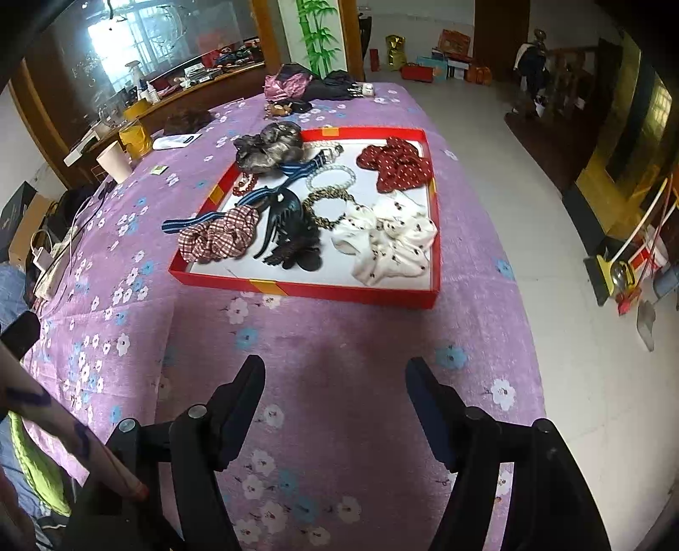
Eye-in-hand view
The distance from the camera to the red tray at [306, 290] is 8.6 inches.
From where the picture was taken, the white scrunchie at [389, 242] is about 8.3 inches away.
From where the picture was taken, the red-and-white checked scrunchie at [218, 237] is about 9.5 inches away.
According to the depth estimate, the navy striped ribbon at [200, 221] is 10.4 inches from the camera.
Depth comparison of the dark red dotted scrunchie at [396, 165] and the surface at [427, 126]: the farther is the surface at [427, 126].
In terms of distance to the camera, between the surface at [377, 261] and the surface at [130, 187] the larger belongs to the surface at [130, 187].
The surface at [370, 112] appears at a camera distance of 16.2 inches.
